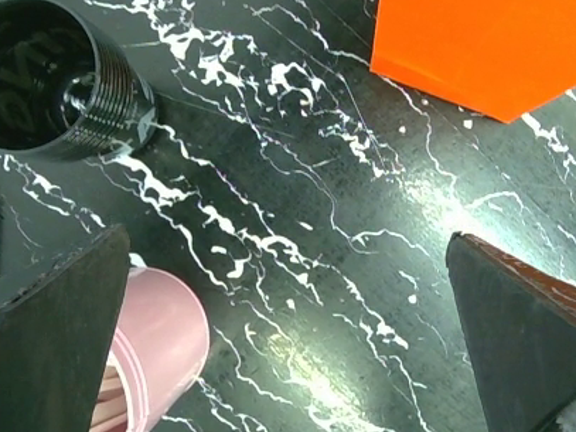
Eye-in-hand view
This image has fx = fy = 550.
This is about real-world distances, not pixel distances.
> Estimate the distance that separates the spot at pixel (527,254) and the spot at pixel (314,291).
approx 159mm
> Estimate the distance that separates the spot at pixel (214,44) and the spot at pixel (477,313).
approx 350mm
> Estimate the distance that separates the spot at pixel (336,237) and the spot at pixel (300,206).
approx 36mm
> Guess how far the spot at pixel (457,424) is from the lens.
About 412mm from the camera.
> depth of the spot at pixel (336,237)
Its depth is about 419mm.
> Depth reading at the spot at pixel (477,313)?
That's 130mm.
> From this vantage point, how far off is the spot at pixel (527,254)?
It's roughly 405mm from the lens.
